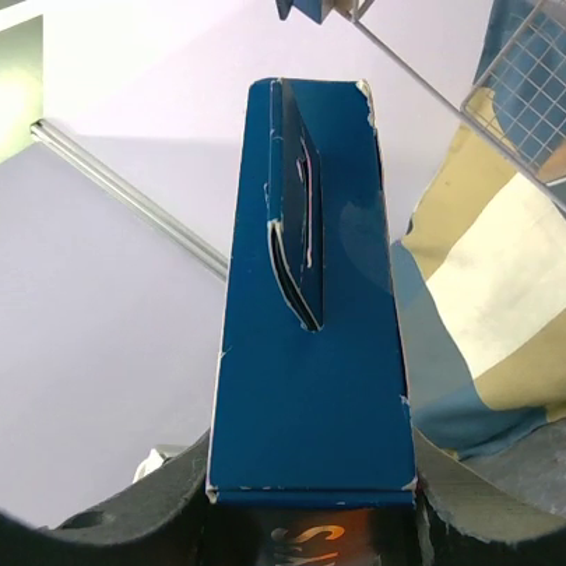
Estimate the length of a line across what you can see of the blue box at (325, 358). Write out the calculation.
Real span ≈ 3.2 cm
Edges: (221, 354), (402, 362)
Span in the image = √((402 - 221)² + (362 - 354)²) = 181 px
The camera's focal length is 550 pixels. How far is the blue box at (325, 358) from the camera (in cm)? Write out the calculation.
Distance = focal length × real span / span in the image = 550 × 3.2 / 181 = 9.7 cm
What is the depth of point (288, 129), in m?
0.109
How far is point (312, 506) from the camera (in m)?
0.085
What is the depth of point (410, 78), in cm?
67.7
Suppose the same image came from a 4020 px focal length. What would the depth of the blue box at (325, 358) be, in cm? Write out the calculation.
Distance = focal length × real span / span in the image = 4020 × 3.2 / 181 = 71.1 cm
